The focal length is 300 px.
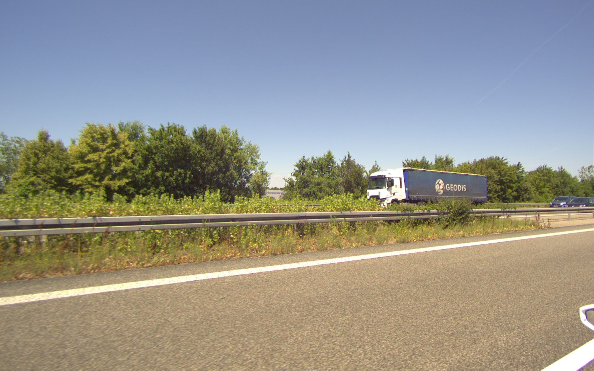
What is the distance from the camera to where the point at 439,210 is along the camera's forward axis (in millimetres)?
12110

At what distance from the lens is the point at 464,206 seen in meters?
12.5

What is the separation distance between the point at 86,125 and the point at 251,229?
26490 mm

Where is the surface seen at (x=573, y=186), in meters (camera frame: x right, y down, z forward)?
(69.23, -0.38, 76.94)

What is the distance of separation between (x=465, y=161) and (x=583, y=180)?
5205 centimetres

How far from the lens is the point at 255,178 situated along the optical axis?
113ft

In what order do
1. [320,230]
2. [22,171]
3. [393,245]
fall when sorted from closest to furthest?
[393,245] → [320,230] → [22,171]

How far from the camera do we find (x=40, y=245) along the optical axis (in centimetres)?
676

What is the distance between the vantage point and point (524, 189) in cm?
6014

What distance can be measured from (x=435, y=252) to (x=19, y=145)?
37.2 meters

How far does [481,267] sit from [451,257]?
885mm

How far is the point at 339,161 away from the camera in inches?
1599

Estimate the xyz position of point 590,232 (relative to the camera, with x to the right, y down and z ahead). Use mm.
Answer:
(10794, 1606, 11288)

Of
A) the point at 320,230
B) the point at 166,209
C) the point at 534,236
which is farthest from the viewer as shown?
the point at 534,236

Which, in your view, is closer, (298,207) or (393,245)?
(393,245)

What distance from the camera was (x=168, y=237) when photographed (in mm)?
7036

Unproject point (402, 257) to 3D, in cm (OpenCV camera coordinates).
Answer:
(223, 144, 656)

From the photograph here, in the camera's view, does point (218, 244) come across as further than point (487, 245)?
No

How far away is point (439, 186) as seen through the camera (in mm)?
31397

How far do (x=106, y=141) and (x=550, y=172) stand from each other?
297 ft

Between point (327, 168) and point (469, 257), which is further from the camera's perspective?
point (327, 168)

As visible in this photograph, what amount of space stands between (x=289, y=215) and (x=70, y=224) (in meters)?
4.96

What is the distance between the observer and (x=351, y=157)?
135 feet
